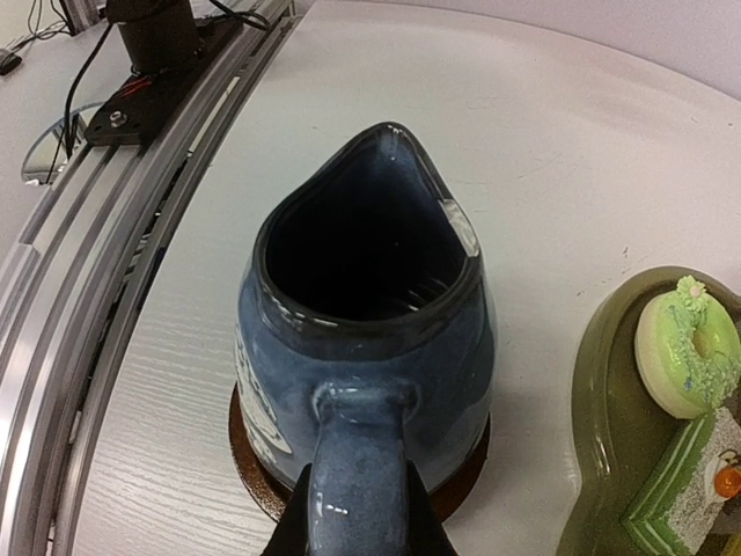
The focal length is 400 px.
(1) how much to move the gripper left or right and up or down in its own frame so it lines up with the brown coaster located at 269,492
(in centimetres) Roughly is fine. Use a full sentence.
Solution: The alignment correction needed for the brown coaster located at 269,492 in the end effector's frame is 4 cm to the left and 5 cm down.
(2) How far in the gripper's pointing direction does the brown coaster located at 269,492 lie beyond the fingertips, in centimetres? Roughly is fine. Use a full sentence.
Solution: Along where the gripper points, the separation between its tips and the brown coaster located at 269,492 is 3 cm.
